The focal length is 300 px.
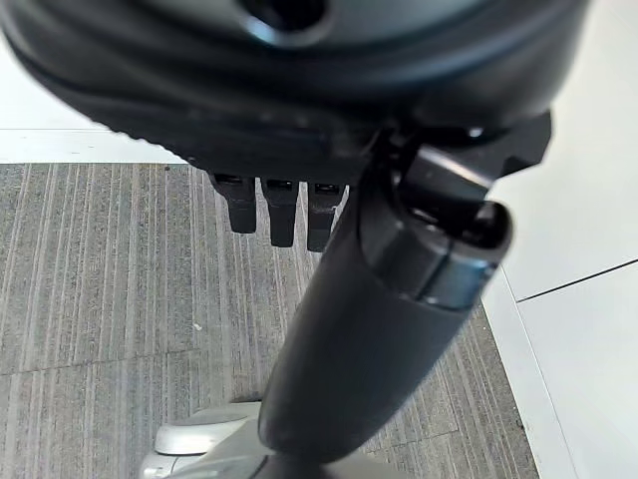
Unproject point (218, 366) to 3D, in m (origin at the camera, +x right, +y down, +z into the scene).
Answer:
(-0.220, 0.226, 0.586)

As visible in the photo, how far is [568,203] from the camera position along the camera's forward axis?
520 millimetres

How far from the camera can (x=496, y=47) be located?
0.129ft

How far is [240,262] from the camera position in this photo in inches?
26.19

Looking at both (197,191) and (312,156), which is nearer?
(312,156)

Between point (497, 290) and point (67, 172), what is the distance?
0.997 metres

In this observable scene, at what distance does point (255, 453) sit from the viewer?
0.288 feet

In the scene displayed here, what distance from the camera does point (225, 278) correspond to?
645 millimetres

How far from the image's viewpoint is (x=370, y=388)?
0.208 ft

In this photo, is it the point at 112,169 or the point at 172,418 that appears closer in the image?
the point at 172,418

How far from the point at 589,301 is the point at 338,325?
624 millimetres

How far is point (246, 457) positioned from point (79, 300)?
0.662 m

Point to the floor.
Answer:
(90, 259)

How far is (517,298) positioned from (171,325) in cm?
72.2

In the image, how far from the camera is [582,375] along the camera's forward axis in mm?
538

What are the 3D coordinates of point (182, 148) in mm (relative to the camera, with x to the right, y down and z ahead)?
(-30, -21, 61)

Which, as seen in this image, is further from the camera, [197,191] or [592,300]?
[197,191]

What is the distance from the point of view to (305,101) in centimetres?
4.7
